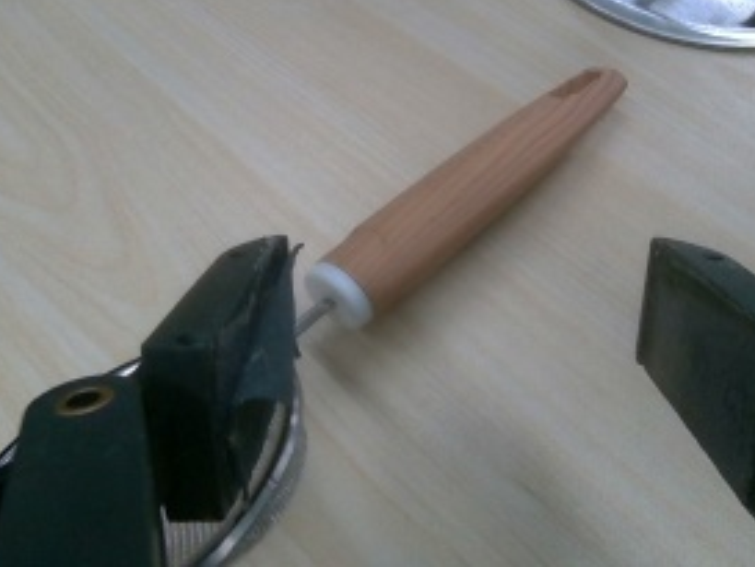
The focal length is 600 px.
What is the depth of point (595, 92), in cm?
18.6
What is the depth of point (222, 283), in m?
0.08
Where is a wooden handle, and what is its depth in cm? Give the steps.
Pixel: (477, 186)
Edges: (459, 150), (505, 212)
Apparent size = √((505 - 459)² + (212 - 150)²) = 77 px
Physical size ≈ 2.2 cm
Depth = focal length × physical size / apparent size = 600 × 2.2 / 77 = 17.1 cm
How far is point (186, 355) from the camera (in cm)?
6.5
